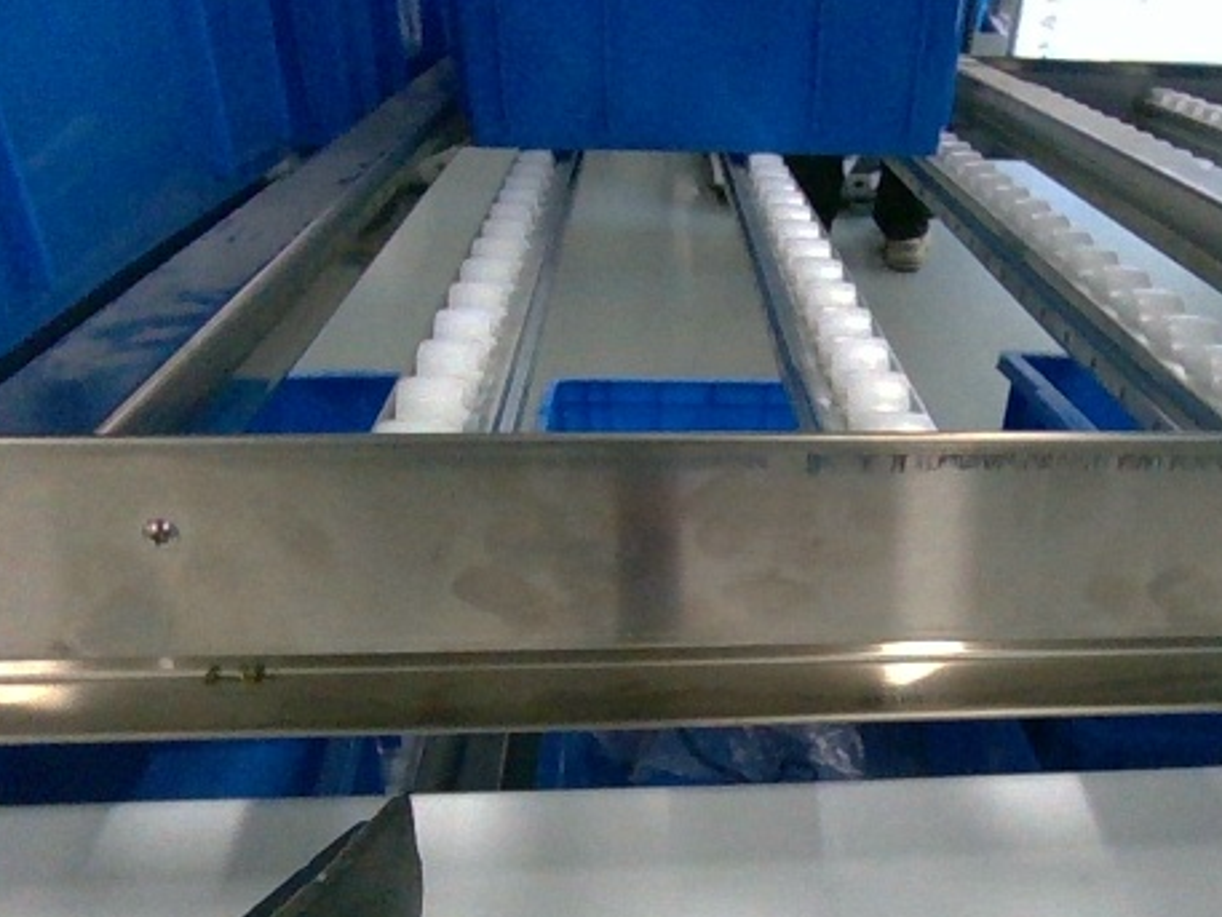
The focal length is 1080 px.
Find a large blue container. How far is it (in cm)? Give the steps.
Location: (875, 30)
Edge pixels: (461, 53), (955, 53)
Apparent size = 955 - 461 = 494 px
Actual size ~ 32.0 cm
Distance from the camera = focal length * actual size / apparent size = 1080 * 32.0 / 494 = 70.0 cm
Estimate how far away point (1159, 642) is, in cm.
32.0
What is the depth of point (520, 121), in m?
0.705
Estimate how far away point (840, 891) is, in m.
0.380
